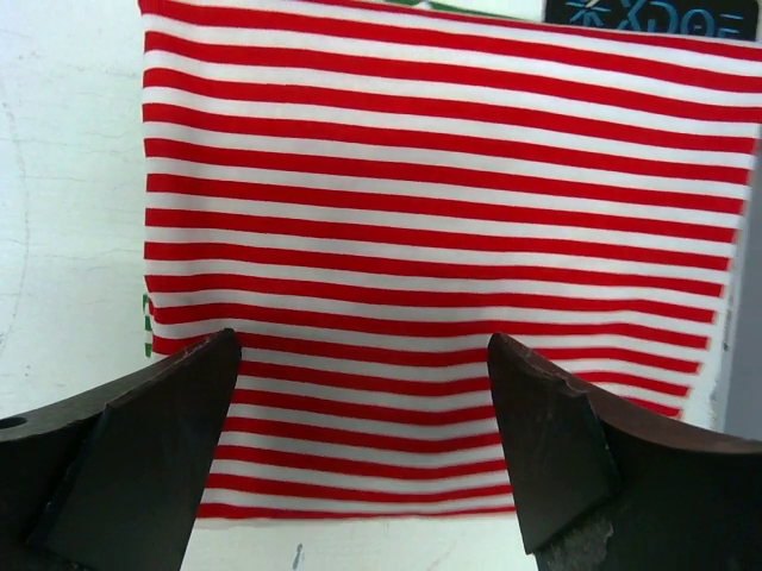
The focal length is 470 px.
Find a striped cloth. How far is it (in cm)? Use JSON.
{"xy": [387, 184], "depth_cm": 18.9}
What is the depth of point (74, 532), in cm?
7.2
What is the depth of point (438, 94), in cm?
18.8
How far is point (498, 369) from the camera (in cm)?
14.0
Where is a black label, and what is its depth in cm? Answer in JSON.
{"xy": [716, 23], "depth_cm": 21.6}
